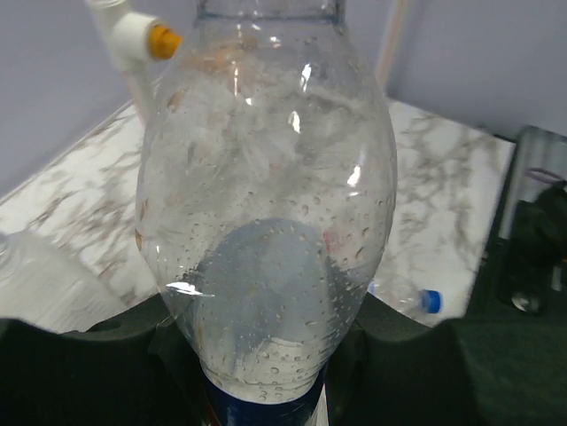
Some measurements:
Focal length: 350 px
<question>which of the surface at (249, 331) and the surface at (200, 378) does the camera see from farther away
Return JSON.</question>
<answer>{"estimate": "surface at (200, 378)"}</answer>
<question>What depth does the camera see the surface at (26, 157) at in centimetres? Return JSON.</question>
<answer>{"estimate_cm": 58.7}</answer>
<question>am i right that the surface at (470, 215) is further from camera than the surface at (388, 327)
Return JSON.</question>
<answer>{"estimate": true}</answer>
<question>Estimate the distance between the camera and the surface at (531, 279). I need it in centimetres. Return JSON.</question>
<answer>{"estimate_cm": 50.0}</answer>
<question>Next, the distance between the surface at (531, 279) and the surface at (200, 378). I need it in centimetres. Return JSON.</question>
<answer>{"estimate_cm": 55.1}</answer>
